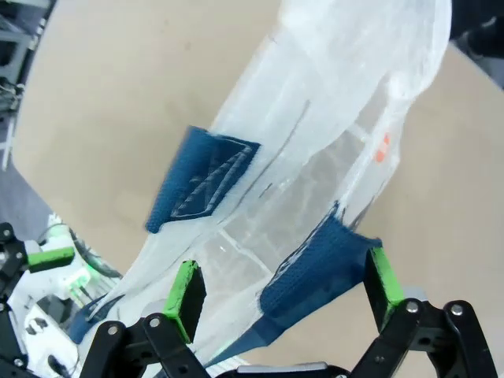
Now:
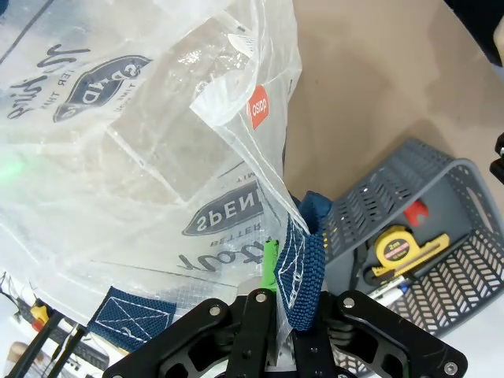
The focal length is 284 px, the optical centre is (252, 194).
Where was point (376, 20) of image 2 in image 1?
[444, 125]
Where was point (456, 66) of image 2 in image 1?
out of view
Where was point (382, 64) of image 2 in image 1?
[453, 168]
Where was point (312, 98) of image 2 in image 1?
[397, 211]
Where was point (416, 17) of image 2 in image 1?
[476, 113]
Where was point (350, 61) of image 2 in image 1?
[427, 170]
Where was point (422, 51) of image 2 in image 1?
[484, 145]
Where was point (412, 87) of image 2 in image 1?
[478, 181]
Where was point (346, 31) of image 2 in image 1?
[421, 143]
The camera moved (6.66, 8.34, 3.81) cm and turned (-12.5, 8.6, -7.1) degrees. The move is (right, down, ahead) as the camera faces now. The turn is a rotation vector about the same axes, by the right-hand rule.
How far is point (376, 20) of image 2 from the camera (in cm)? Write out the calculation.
In image 1: (444, 125)
Lens distortion: too large to triangulate
Depth ≈ 27.4 cm
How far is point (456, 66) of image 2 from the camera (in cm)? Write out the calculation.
In image 1: out of view, so can't triangulate
Depth ≈ 27.7 cm
